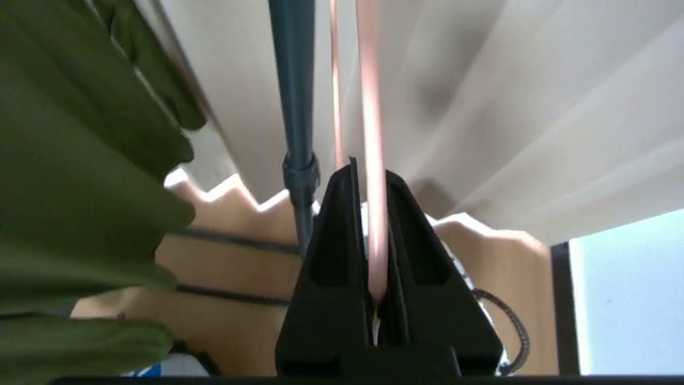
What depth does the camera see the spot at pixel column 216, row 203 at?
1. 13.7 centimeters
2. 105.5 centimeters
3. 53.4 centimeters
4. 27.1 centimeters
2. 105.5 centimeters
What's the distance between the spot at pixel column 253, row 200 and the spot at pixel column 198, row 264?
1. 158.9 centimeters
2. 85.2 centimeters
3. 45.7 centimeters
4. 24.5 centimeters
4. 24.5 centimeters
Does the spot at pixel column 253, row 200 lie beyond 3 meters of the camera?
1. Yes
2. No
2. No
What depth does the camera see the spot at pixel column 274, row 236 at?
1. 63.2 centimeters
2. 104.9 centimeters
2. 104.9 centimeters
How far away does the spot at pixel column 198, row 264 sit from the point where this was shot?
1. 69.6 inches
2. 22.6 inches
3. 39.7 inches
3. 39.7 inches
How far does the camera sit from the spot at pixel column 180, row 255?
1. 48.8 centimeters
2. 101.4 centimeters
2. 101.4 centimeters
